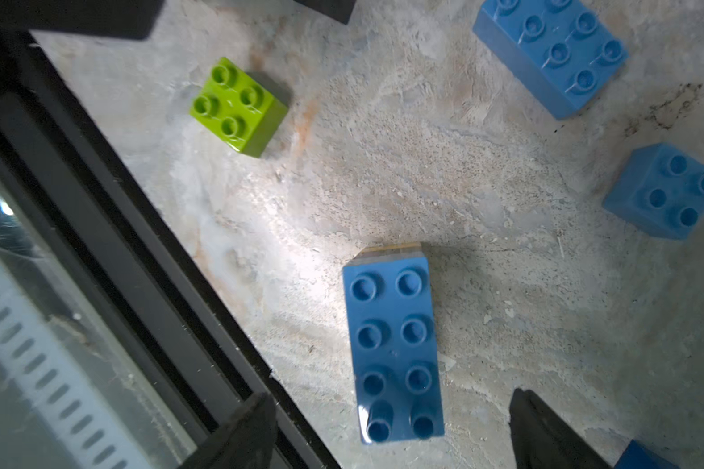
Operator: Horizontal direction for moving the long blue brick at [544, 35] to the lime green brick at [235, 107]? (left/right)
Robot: Left.
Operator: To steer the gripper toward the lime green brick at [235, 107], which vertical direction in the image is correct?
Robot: Up.
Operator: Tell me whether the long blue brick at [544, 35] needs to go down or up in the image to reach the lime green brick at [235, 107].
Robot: Down.
